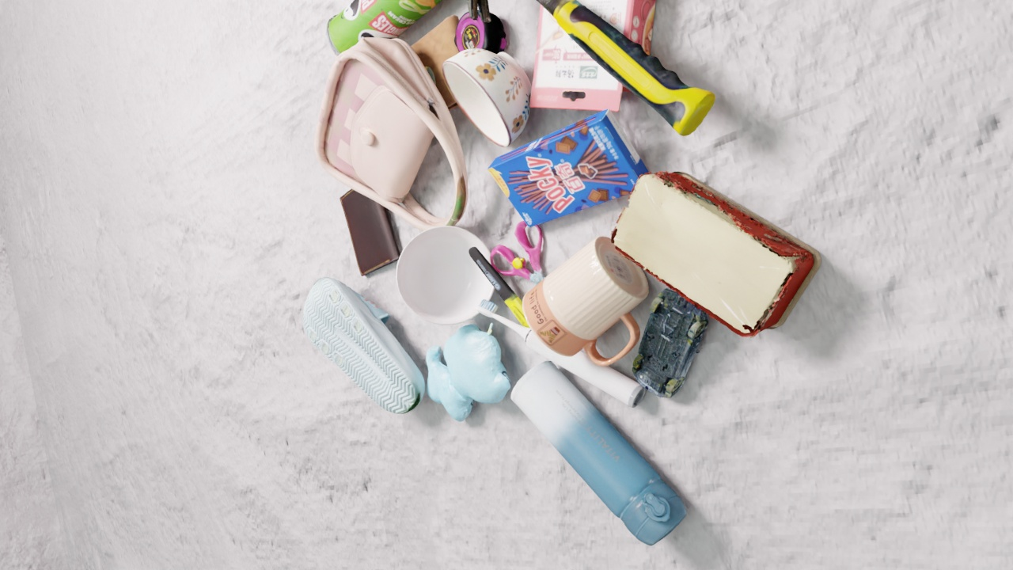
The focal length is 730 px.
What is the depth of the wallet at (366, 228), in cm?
102.2
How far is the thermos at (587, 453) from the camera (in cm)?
77.2
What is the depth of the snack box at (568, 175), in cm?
75.7
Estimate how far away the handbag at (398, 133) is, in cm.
89.8
